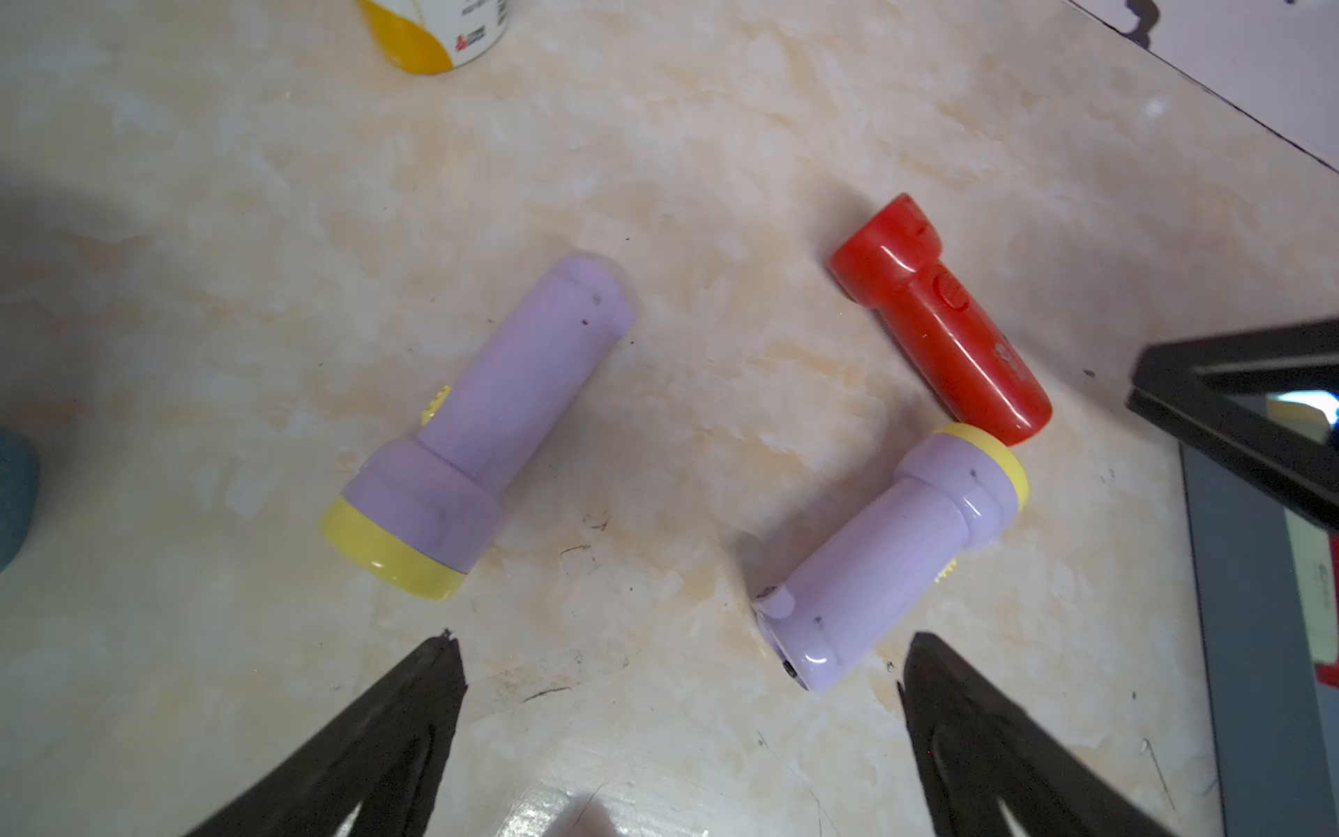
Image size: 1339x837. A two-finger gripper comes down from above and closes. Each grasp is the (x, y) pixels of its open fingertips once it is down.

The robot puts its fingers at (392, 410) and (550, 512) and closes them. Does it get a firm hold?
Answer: Yes

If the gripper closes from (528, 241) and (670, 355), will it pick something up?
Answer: No

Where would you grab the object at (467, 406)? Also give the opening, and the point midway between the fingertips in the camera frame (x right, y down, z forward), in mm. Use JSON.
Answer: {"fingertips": [[446, 367], [570, 459]], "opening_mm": 58, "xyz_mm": [-64, 4, 182]}

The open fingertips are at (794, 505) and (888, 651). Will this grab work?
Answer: Yes

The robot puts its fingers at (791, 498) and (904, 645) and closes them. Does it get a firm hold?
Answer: Yes

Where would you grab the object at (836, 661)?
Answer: [[817, 488], [912, 622]]

